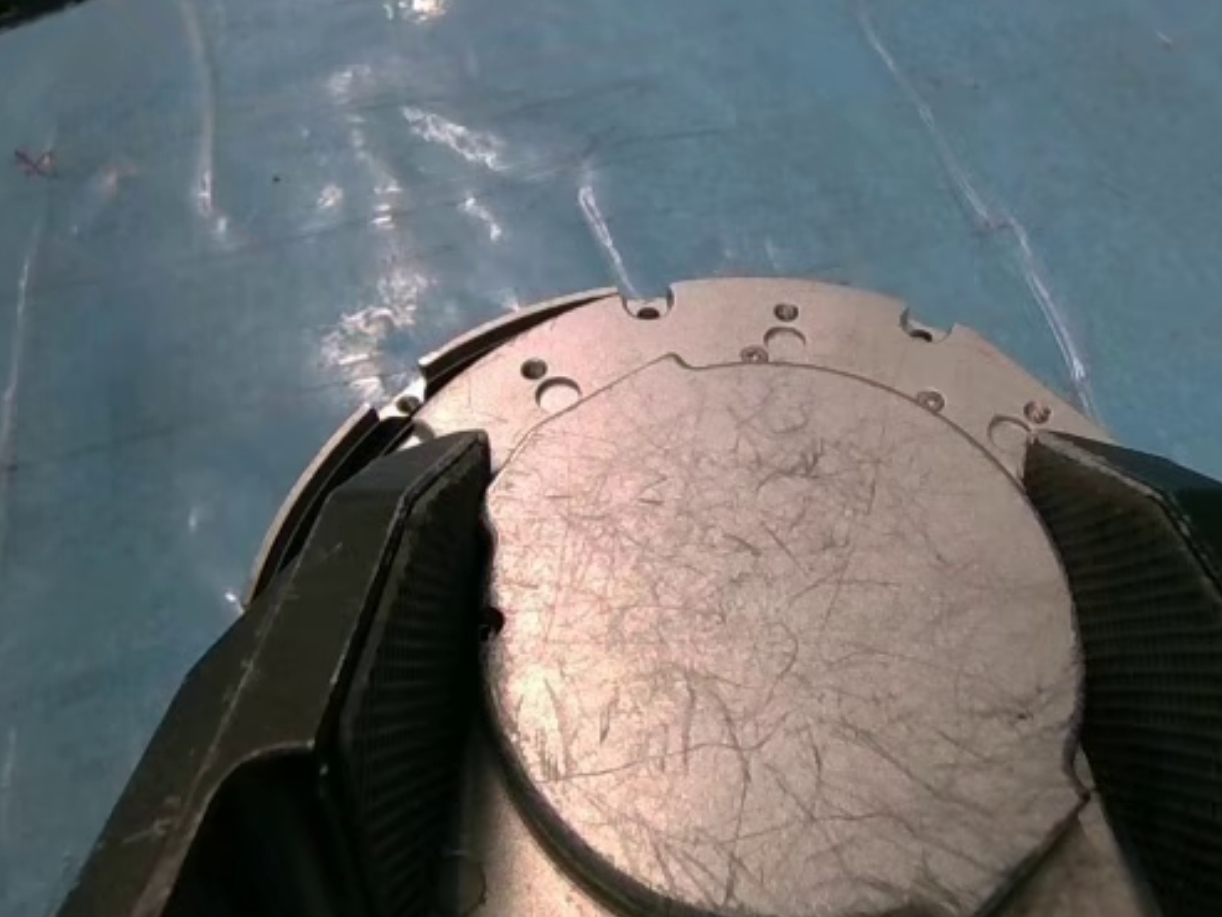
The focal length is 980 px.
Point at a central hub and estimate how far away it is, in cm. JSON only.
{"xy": [786, 665], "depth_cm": 8.3}
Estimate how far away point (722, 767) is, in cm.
7.7
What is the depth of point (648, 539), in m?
0.091
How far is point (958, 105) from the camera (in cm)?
19.0
